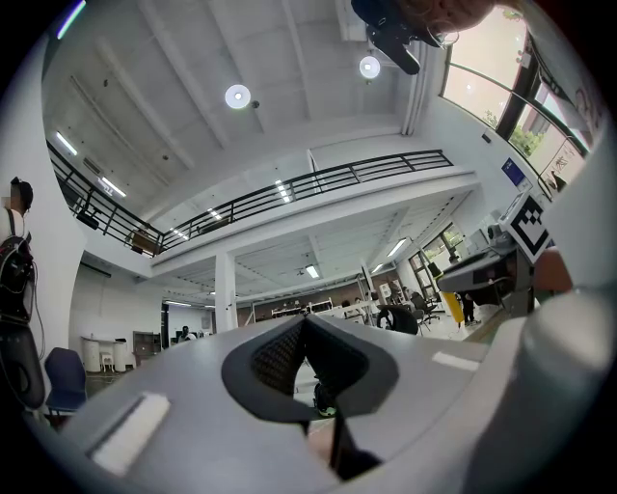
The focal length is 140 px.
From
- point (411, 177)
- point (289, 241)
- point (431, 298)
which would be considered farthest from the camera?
point (431, 298)

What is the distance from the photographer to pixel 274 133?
401.9 cm

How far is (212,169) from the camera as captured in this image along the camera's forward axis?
4.029 metres

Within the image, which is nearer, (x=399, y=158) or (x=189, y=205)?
(x=399, y=158)

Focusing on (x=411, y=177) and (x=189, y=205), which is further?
(x=189, y=205)

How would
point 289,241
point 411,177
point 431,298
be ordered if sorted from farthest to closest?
1. point 431,298
2. point 289,241
3. point 411,177

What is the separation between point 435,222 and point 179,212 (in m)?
10.290

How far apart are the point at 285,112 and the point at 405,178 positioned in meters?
4.060

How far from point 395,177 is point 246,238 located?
2735mm

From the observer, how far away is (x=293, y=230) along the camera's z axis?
2.174 m

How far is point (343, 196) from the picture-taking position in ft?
7.055

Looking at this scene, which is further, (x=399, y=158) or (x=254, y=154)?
(x=254, y=154)

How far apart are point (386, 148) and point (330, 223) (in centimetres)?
313.8

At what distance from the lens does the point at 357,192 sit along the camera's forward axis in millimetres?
2134

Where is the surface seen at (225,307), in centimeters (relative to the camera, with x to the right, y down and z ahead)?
(-115.0, 90.5, 184.8)

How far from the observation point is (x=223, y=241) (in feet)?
7.783

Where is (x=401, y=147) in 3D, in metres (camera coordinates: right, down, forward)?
(2.683, -2.717, 3.187)

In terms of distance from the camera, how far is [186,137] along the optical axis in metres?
3.369

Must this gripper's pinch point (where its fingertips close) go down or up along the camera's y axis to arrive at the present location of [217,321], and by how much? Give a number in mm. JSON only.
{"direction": "down", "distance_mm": 1066}

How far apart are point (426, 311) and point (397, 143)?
219.84 inches

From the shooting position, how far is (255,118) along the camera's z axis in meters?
3.620

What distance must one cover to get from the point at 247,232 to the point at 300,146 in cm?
293.4

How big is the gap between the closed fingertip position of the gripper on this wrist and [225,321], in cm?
225.5

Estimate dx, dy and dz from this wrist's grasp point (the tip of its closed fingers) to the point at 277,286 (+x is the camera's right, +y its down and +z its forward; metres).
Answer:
(-1.157, 1.652, 5.663)

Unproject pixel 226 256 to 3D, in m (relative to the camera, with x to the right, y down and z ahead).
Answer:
(-1.312, 0.196, 2.243)

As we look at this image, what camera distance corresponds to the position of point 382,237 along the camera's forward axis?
3.938m

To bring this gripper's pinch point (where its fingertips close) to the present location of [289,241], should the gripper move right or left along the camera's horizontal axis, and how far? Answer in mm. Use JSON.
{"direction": "left", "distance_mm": 333}
